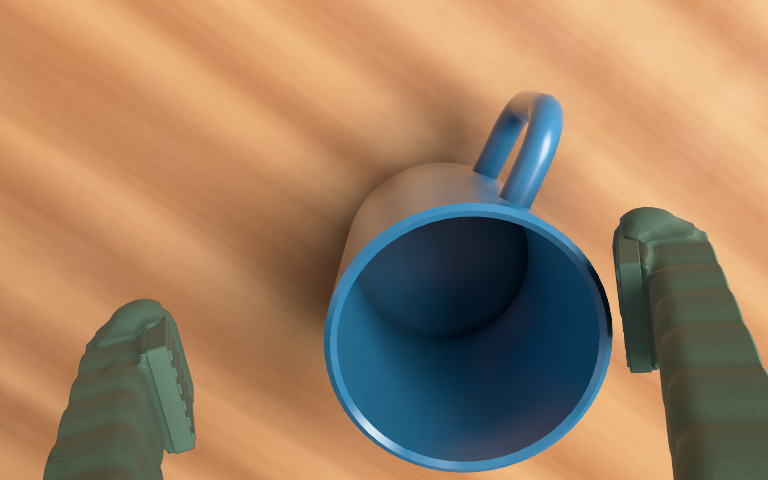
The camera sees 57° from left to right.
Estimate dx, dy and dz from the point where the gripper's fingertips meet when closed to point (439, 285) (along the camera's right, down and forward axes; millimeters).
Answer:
(21, -3, 85)

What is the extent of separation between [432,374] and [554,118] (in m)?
0.12

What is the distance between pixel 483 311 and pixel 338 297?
0.12 meters

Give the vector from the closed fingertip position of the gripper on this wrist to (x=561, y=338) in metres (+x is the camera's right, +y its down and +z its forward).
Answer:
(0.060, 0.012, 0.022)

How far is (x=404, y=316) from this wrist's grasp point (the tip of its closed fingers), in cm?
9.0

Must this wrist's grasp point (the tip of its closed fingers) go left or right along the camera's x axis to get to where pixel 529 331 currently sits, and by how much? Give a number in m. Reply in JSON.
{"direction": "right", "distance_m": 0.055}

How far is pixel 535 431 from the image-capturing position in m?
0.23

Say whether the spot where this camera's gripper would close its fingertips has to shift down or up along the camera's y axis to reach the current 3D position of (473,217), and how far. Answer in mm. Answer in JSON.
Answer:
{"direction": "up", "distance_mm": 34}

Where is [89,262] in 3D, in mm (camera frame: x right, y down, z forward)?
(-135, 10, 321)

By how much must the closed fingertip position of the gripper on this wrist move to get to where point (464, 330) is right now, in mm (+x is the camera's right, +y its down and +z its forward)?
(33, 18, 91)

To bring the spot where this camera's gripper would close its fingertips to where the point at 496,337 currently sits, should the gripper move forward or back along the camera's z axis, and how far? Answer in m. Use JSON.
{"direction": "forward", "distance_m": 0.075}

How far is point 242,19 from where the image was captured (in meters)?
0.29

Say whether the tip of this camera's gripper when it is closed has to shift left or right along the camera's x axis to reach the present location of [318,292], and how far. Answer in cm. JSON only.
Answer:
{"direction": "left", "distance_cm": 3.5}

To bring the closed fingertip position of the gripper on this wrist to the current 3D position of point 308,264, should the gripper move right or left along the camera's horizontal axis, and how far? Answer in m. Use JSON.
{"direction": "left", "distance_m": 0.039}

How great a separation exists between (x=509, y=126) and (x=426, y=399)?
0.11m

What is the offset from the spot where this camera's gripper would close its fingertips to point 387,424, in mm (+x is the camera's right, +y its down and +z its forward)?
(-3, 38, 2)

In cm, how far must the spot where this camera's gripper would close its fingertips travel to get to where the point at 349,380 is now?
2.8

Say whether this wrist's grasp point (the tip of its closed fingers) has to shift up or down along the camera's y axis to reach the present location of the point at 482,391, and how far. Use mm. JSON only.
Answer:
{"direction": "down", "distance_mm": 35}

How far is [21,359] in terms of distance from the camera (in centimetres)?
33.2

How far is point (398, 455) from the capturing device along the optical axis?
227 mm
